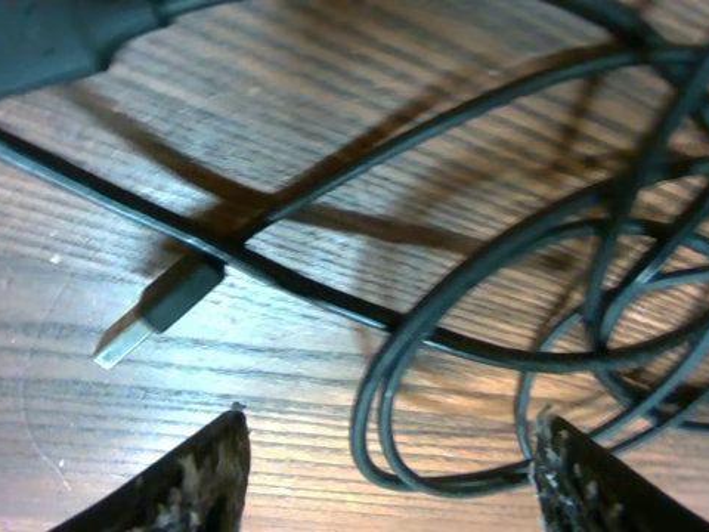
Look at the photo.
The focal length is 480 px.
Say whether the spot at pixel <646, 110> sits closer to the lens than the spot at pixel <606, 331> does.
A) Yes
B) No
A)

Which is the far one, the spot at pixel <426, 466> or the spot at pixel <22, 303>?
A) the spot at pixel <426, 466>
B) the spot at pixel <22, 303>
A)

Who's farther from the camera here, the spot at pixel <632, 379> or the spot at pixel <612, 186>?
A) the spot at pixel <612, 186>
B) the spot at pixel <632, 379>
B)

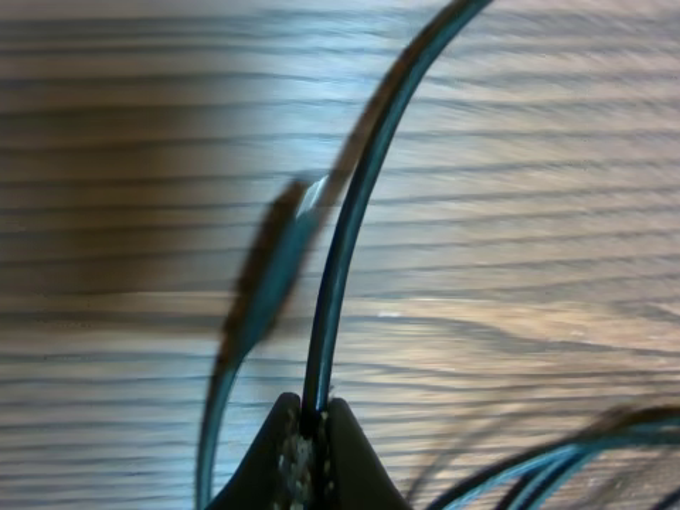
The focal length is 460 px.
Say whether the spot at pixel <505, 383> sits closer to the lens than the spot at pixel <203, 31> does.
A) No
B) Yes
A)

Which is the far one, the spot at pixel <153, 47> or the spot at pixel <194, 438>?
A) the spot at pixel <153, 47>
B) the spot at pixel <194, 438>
B)

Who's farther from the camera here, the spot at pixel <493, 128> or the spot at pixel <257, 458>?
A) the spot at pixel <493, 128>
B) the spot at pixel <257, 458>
A)

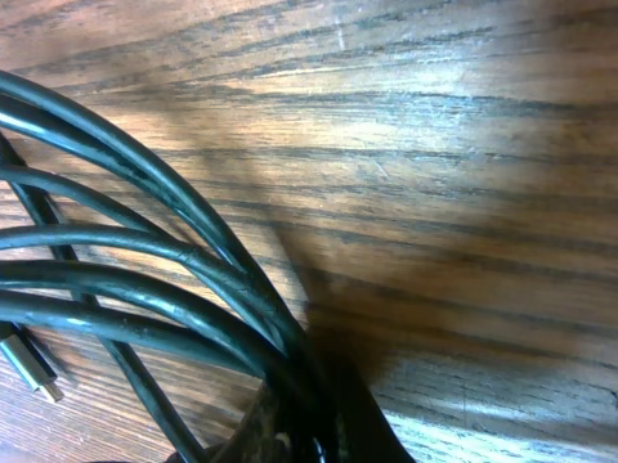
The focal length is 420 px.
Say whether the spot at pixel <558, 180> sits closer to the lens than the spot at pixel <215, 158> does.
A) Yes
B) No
A)

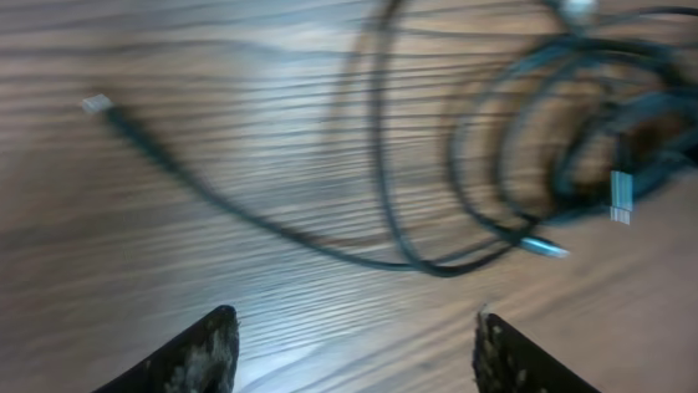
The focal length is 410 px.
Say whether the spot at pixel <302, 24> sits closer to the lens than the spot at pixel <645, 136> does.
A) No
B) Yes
B)

